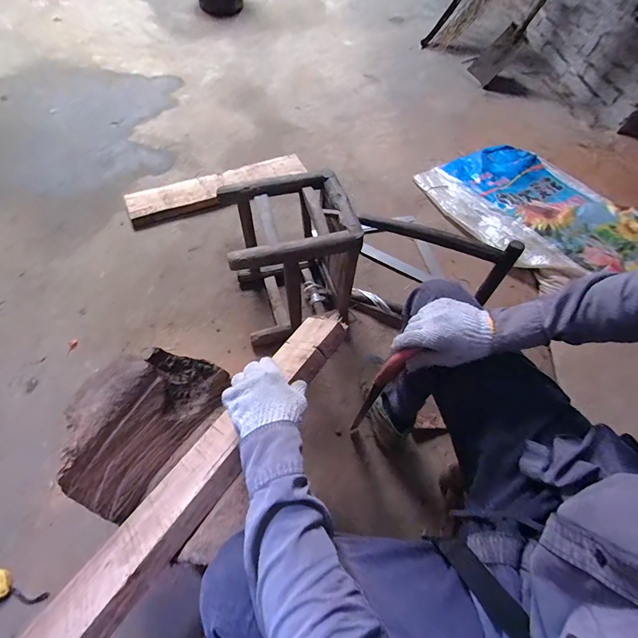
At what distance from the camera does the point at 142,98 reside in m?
1.66

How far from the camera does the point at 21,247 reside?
118.8 cm

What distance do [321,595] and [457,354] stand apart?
1.117ft

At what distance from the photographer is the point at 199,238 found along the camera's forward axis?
1.21 m

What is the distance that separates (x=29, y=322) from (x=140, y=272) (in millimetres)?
338

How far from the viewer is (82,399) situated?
0.54 metres

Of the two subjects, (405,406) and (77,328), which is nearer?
(405,406)

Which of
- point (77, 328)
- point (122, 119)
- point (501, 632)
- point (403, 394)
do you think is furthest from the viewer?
point (122, 119)

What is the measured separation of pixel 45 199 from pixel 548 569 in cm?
180.3

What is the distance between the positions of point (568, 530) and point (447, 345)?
0.781 ft

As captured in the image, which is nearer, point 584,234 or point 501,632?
point 501,632

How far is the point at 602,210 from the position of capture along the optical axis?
1.22m

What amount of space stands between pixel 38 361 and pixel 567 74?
2.49 meters

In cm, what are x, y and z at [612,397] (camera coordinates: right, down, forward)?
(67.0, 17.9, 77.4)

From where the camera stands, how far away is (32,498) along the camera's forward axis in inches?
31.41

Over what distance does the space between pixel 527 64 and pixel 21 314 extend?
7.886ft

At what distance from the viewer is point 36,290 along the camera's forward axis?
1053mm

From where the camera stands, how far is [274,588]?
318 mm

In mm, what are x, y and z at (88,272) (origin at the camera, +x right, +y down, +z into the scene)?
(-764, -154, 1120)

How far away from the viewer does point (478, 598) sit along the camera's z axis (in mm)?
396

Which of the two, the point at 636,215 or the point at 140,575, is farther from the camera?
the point at 636,215

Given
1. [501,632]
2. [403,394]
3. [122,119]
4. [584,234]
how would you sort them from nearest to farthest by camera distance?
1. [501,632]
2. [403,394]
3. [584,234]
4. [122,119]

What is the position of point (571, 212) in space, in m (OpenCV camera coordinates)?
(0.887, -0.373, 1.189)
